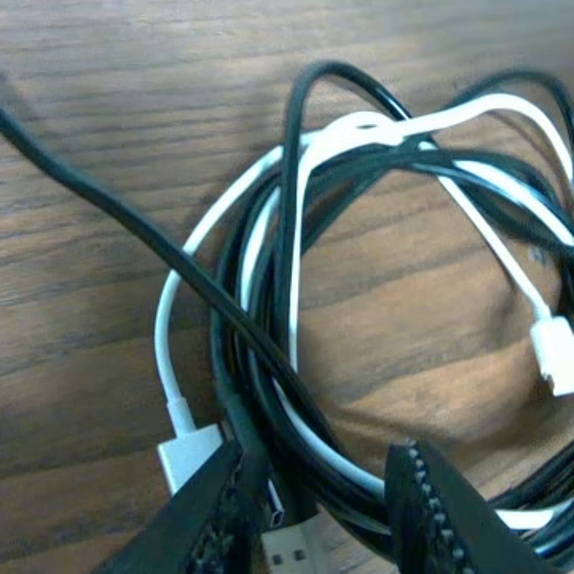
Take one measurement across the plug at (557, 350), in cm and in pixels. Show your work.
Physical size ≈ 2.3 cm
Edge pixels: (549, 318), (569, 393)
Size in the image = sqrt((569 - 549)^2 + (393 - 318)^2) = 78 px
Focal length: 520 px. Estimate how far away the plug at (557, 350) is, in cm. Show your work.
Depth = focal length * physical size / size in the image = 520 * 2.3 / 78 = 15.3 cm
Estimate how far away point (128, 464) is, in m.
0.111
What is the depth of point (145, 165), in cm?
13.9
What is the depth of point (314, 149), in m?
0.146
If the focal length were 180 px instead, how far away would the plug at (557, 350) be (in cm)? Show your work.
Depth = focal length * physical size / size in the image = 180 * 2.3 / 78 = 5.3 cm
